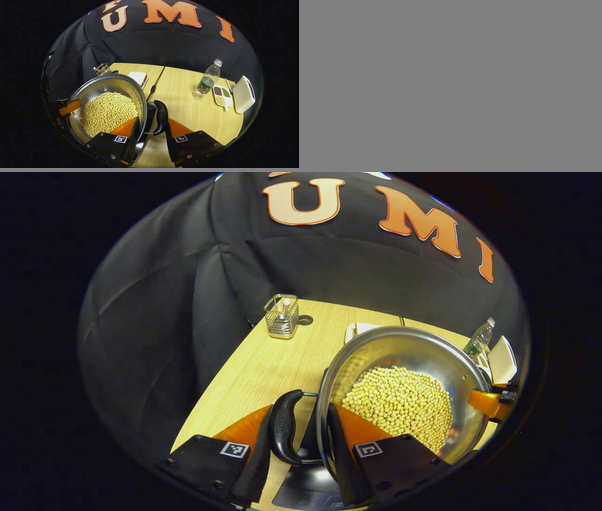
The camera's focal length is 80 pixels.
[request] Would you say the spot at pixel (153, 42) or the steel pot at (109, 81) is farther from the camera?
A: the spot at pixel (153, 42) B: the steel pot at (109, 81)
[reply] A: the spot at pixel (153, 42)
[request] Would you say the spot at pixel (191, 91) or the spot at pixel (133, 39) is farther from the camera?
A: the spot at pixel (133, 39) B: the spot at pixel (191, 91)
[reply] A: the spot at pixel (133, 39)
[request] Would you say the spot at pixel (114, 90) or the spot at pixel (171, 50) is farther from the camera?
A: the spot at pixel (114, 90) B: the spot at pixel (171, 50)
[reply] B: the spot at pixel (171, 50)
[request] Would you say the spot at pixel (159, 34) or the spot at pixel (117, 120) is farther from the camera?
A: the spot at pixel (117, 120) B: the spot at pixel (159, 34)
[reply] B: the spot at pixel (159, 34)
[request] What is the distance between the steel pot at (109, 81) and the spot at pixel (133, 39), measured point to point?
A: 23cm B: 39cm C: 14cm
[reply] B: 39cm
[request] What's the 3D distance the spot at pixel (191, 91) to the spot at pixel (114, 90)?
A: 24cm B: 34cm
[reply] B: 34cm
